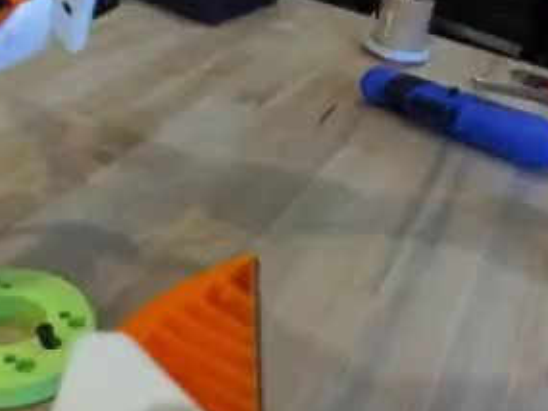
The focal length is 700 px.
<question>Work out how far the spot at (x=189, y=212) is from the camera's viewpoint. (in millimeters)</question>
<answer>~501 mm.</answer>
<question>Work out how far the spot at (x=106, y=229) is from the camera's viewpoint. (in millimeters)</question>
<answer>~466 mm.</answer>
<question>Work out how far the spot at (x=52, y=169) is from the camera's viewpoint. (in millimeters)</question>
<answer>~517 mm.</answer>
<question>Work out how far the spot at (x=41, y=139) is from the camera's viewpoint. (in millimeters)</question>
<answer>~551 mm.</answer>
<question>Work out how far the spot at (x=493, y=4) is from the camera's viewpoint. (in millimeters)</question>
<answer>~1620 mm.</answer>
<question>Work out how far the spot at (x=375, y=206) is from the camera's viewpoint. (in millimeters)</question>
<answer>~554 mm.</answer>
